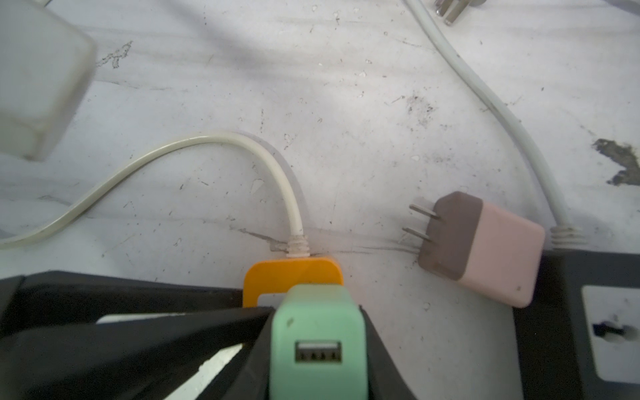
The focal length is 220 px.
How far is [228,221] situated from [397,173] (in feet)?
0.374

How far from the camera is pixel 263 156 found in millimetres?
154

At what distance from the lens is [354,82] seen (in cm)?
16.3

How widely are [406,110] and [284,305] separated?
141 millimetres

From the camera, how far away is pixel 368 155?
15.0 centimetres

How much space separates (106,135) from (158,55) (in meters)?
0.073

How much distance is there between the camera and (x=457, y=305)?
12.7 centimetres

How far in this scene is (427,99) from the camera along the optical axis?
0.156m

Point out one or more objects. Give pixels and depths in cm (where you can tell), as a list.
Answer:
- white cord (193, 143)
- green plug (317, 322): 6.2 cm

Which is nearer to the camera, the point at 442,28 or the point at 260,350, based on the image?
the point at 260,350

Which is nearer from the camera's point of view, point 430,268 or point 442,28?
point 430,268

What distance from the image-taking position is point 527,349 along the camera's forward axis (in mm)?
114

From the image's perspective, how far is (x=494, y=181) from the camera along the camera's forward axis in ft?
0.460

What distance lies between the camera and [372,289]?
0.132m

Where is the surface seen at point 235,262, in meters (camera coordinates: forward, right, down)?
(0.142, -0.051, 0.041)

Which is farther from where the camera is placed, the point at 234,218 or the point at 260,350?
the point at 234,218

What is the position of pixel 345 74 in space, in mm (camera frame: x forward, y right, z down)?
(165, 21, -81)

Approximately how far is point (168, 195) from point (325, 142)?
0.372ft
